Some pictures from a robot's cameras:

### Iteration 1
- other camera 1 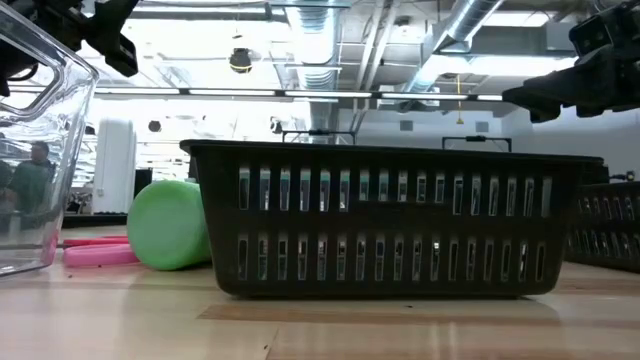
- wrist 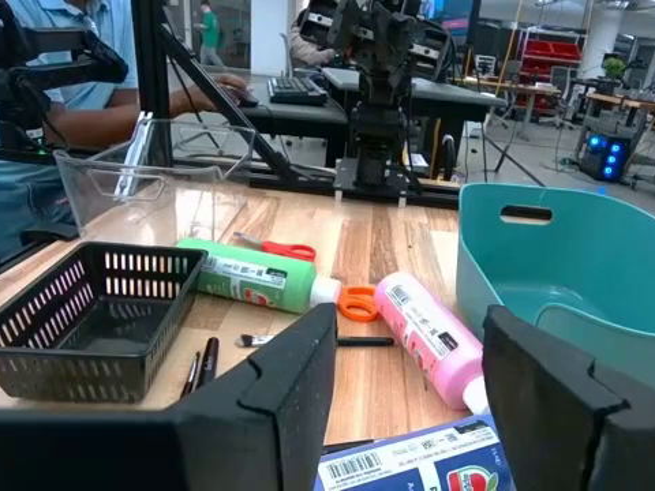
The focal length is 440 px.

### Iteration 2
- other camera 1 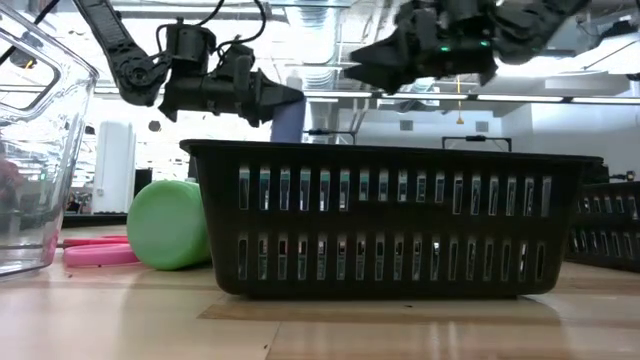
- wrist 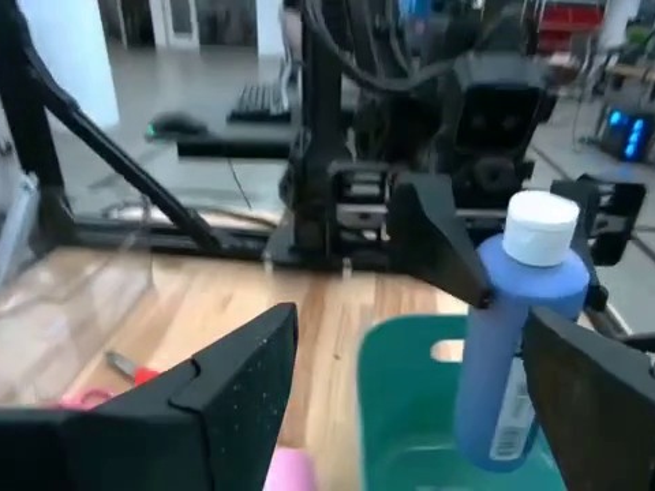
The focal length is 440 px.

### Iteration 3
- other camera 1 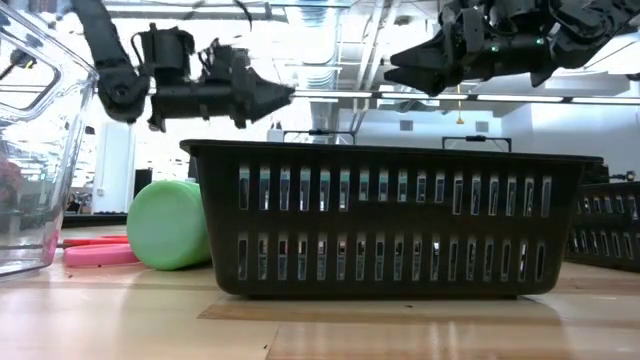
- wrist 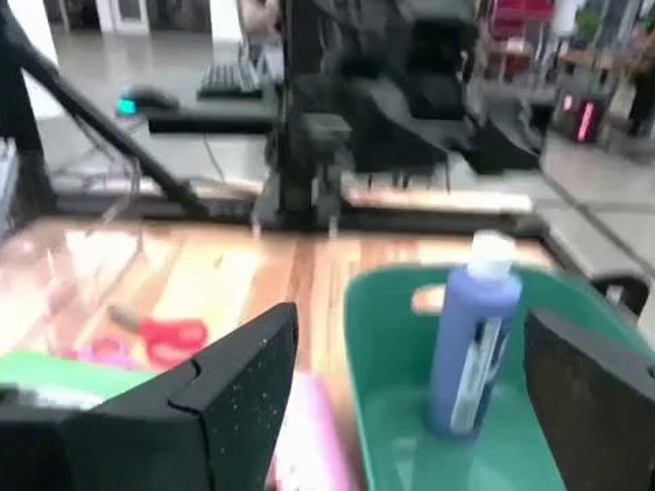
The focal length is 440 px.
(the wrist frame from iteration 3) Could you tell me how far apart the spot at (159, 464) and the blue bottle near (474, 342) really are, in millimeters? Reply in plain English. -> That's roughly 269 millimetres.
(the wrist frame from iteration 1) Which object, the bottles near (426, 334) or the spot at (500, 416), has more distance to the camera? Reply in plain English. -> the bottles near (426, 334)
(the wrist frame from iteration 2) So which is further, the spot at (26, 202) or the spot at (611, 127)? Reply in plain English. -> My answer is the spot at (611, 127).
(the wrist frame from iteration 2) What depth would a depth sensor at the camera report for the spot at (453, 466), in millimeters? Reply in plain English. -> It's roughly 346 millimetres from the lens.
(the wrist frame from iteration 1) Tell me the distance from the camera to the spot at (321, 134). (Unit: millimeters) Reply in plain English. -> 1139 millimetres or so.
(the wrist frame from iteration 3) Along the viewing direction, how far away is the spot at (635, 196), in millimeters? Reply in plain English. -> Maybe 3138 millimetres.
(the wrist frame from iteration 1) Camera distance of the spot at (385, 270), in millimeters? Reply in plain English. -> The spot at (385, 270) sits about 527 millimetres away.
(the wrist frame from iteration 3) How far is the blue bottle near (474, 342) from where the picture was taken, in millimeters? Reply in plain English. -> Estimated at 289 millimetres.
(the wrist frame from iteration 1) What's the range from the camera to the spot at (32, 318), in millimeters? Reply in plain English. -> The depth is 350 millimetres.
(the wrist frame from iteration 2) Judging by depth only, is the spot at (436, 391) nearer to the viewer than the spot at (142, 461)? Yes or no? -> No.
